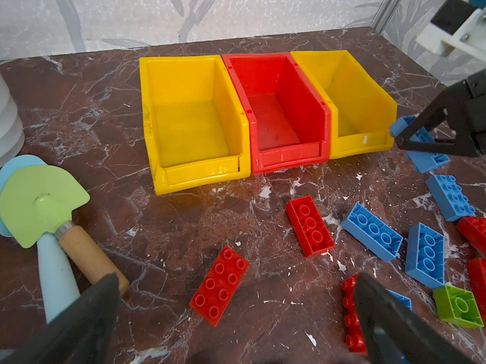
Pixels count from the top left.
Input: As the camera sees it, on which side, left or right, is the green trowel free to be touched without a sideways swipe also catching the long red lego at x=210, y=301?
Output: left
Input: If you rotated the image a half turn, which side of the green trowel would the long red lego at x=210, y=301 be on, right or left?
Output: left
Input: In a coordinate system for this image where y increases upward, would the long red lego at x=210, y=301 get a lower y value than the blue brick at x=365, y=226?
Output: yes
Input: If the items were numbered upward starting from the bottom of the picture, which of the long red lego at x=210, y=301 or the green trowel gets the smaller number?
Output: the long red lego
